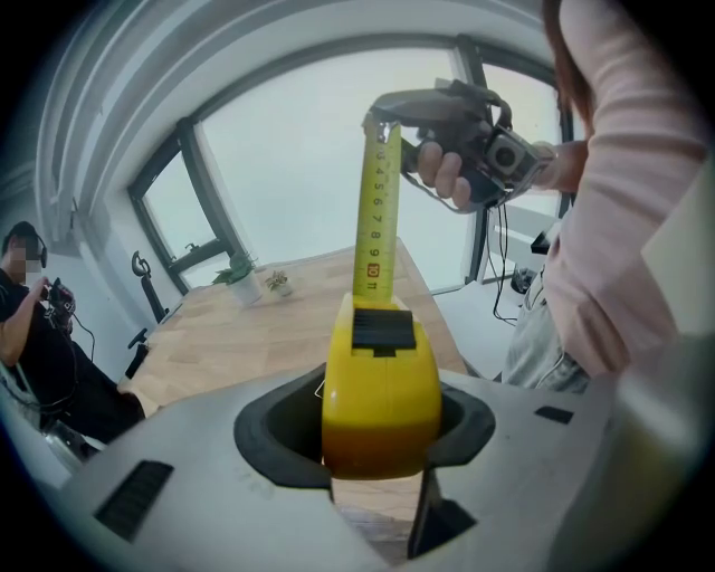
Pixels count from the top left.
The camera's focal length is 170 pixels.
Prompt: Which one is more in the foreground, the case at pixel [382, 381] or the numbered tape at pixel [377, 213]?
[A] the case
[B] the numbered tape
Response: A

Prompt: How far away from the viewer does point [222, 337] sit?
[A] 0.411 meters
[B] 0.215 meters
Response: A

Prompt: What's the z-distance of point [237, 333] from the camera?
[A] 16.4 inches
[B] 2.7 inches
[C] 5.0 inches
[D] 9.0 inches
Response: A

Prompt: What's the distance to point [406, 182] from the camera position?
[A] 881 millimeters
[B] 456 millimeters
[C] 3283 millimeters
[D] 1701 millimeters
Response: A

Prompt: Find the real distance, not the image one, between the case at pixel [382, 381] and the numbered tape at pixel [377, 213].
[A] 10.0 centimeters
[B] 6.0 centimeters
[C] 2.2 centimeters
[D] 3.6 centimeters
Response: A

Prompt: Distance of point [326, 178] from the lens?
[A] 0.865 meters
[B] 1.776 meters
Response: A

